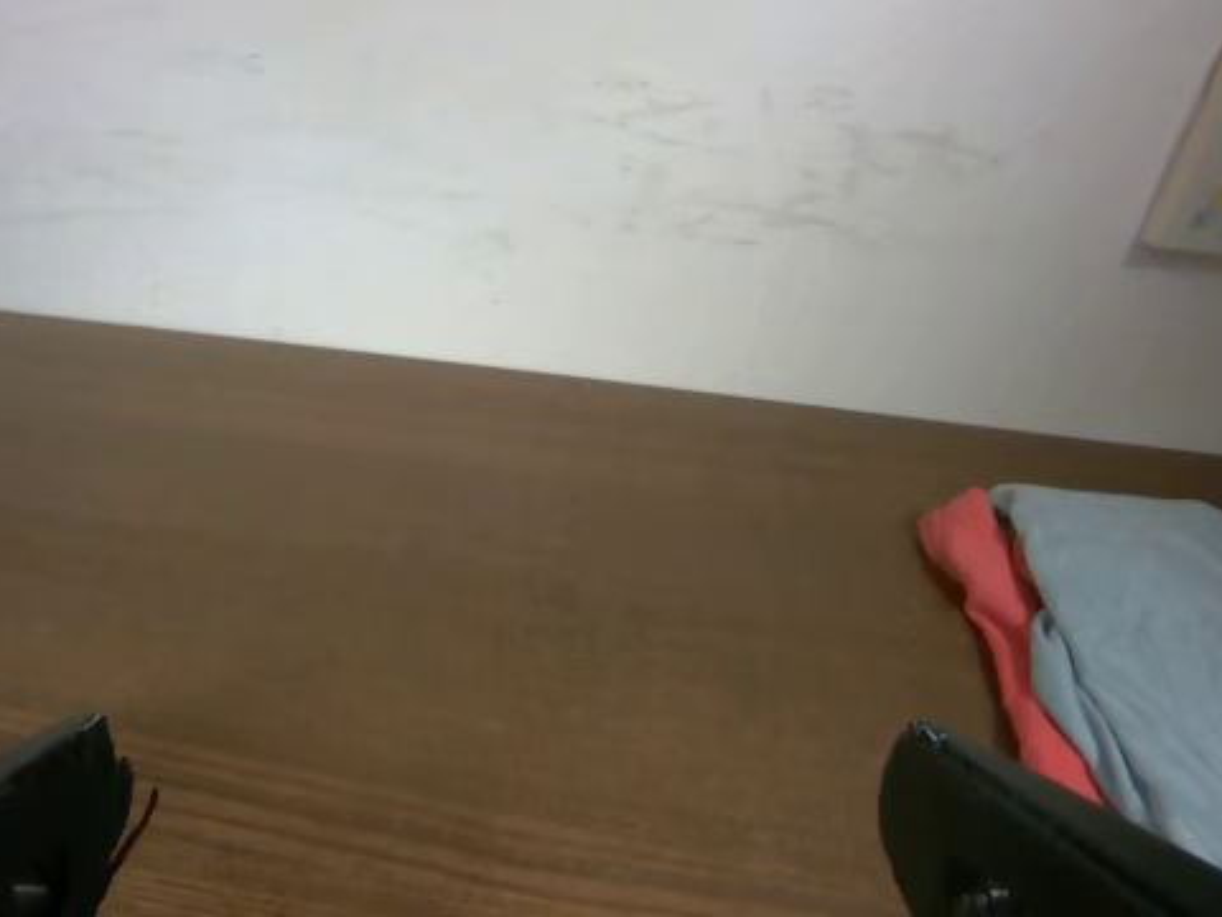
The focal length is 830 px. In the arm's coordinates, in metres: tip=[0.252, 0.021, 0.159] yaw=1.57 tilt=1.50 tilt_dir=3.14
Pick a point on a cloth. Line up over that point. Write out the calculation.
Cloth: pixel (1179, 627)
Spot straight below the gripper: below the picture
Offset right in the picture ≈ 0.303 m
Offset up in the picture ≈ 0.211 m
Picture right, in the arm's axes = (cos(yaw), sin(yaw)) = (cos(1.57), sin(1.57)) = (0.001, 1.000)
Picture up, in the arm's axes = (-sin(yaw), cos(yaw)) = (-1.000, 0.001)
Move = offset right · picture right + offset up · picture up = 0.303 · (0.001, 1.000) + 0.211 · (-1.000, 0.001) = (-0.211, 0.303) m
Goal = tip + move = (0.252, 0.021) + (-0.211, 0.303) = (0.041, 0.324) m
Distance to move = √((-0.211)² + 0.303²) = 0.369 m
Lined up before moving (within 0.02 m)? 0.369 ≥ 0.02, so no
